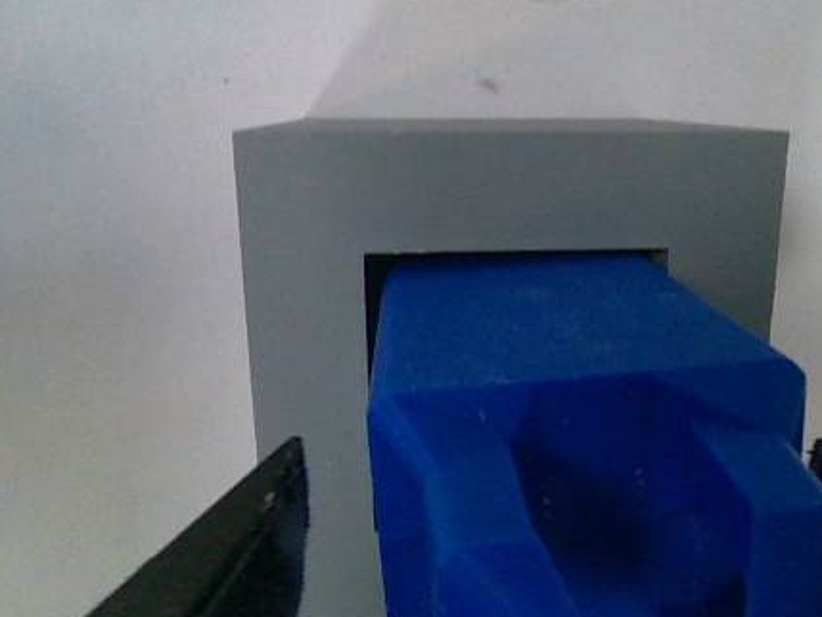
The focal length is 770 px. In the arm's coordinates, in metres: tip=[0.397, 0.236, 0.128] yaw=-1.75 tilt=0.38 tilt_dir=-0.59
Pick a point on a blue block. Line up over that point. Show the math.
Blue block: pixel (617, 547)
Going straight down, the gripper lands at: (539, 458)
Gap right in the image ≈ 0.003 m
Gap up in the image ≈ -0.002 m
Image right, in the arm's axes = (cos(yaw), sin(yaw)) = (cos(-1.75), sin(-1.75)) = (-0.178, -0.984)
Image up, in the arm's axes = (-sin(yaw), cos(yaw)) = (0.984, -0.178)
Move = gap right × image right + gap up × image up = 0.003 × (-0.178, -0.984) + (-0.002) × (0.984, -0.178) = (-0.003, -0.003) m
Target = tip + move = (0.397, 0.236) + (-0.003, -0.003) = (0.394, 0.233) m
Distance to move = √((-0.003)² + (-0.003)²) = 0.004 m
Lined up to begin with (within 0.02 m)? 0.004 < 0.02, so yes
